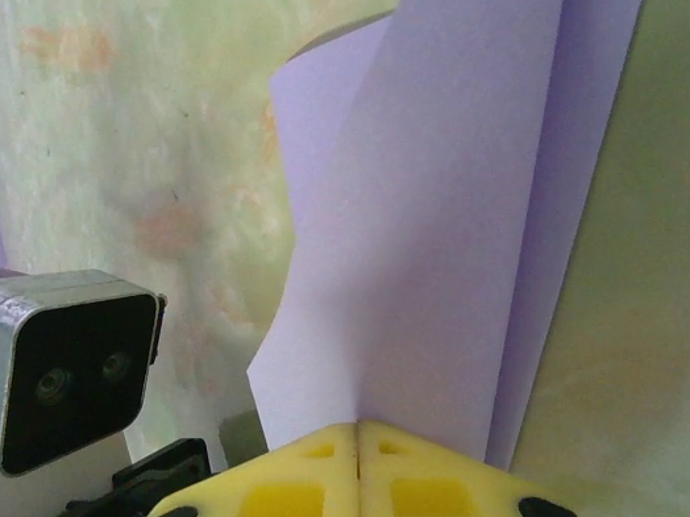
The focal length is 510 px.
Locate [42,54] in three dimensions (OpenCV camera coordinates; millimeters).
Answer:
(-166, -112, 276)

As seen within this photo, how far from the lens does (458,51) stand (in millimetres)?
73

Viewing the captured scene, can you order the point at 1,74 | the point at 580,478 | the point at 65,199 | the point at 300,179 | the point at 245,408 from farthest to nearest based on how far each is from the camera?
the point at 1,74
the point at 65,199
the point at 245,408
the point at 300,179
the point at 580,478

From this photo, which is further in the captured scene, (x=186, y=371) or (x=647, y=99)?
(x=186, y=371)

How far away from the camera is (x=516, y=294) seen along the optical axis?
8.1cm

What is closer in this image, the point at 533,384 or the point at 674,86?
the point at 674,86

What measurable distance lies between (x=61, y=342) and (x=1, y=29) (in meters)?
0.33

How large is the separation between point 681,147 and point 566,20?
0.073ft

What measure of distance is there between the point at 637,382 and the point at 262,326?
3.98 inches

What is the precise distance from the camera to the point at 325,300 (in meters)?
0.09

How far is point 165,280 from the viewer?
20.0 cm

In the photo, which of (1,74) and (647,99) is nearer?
(647,99)

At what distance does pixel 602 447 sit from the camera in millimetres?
77

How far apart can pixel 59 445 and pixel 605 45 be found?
0.471ft

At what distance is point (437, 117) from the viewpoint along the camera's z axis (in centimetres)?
7.6

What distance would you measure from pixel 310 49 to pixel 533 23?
0.178 ft

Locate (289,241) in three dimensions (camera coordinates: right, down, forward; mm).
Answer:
(-14, -4, 129)

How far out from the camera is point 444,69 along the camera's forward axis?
74 millimetres

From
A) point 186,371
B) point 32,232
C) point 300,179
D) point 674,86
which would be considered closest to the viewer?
point 674,86

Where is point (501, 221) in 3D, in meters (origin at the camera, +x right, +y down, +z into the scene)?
(0.023, -0.006, 0.077)

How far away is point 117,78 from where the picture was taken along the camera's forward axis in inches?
7.77

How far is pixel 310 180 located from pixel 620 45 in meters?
0.07

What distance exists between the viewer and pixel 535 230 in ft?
0.25
